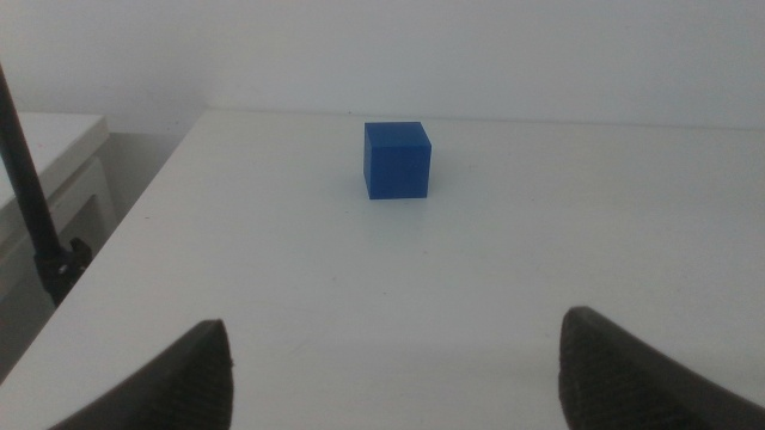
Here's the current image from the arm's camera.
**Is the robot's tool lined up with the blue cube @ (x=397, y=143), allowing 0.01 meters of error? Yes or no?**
no

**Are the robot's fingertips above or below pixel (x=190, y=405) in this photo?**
above

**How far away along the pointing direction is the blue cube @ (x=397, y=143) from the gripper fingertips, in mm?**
336 millimeters

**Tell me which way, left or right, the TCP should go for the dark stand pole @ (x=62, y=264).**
left

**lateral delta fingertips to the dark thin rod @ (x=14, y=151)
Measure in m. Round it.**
left 0.28 meters

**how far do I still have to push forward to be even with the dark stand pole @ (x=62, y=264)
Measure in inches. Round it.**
13 inches

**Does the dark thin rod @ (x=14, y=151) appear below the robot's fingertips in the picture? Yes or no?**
no

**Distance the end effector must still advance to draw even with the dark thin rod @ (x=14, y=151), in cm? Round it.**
31 centimeters

